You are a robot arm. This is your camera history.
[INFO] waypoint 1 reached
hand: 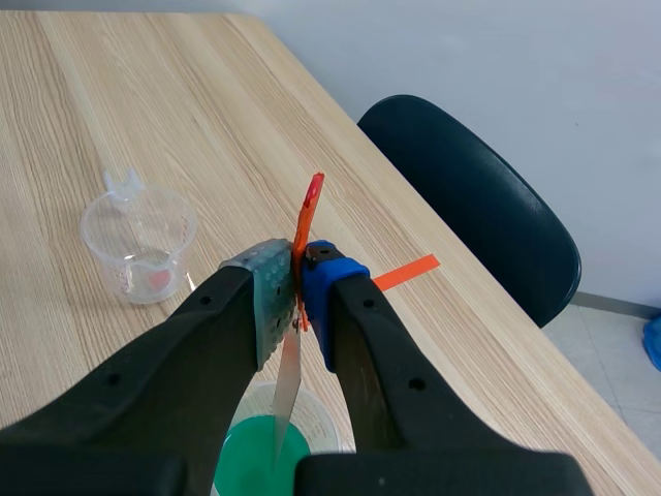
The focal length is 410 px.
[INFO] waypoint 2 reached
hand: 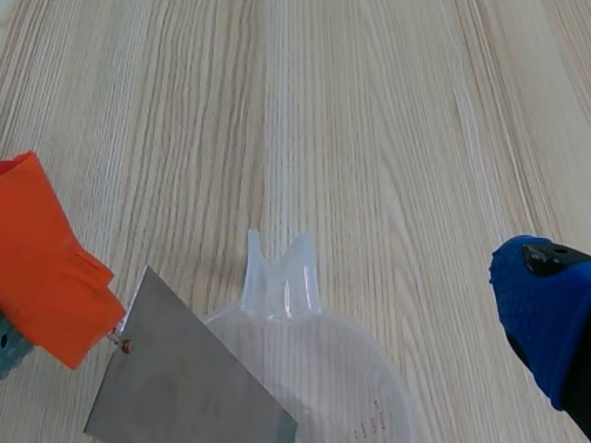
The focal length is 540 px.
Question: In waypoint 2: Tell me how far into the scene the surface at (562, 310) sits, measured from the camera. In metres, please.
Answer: 0.090 meters

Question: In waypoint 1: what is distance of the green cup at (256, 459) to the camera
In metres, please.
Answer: 0.322 meters

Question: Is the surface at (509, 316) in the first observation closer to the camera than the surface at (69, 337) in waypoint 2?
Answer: no

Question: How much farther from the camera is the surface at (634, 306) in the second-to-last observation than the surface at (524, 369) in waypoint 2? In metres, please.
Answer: 1.307 meters

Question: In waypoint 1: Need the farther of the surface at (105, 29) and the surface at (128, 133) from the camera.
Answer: the surface at (105, 29)

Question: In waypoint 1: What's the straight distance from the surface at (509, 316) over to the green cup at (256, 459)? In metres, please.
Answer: 0.356 meters

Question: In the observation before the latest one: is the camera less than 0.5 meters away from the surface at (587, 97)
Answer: no

